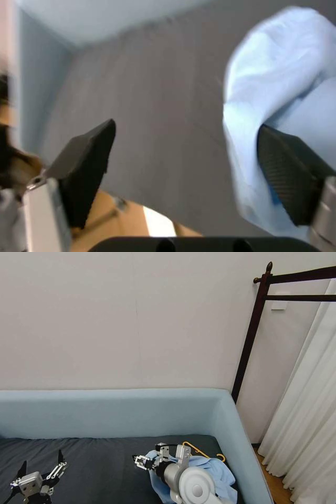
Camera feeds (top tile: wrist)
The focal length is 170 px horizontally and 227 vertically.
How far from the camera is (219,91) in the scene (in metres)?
0.460
